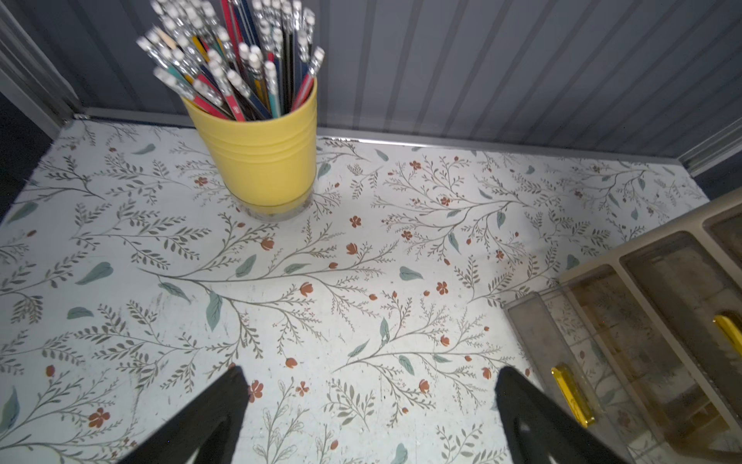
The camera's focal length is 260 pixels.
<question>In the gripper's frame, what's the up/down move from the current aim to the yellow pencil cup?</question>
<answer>Jog 0.042 m up.</answer>
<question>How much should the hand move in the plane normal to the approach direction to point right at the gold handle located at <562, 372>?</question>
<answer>It's 0.190 m to the right and 0.145 m down.</answer>
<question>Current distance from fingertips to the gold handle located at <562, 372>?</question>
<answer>My estimate: 0.263 m.</answer>
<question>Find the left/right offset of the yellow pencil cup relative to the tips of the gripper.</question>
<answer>Just about 0.093 m to the left.</answer>
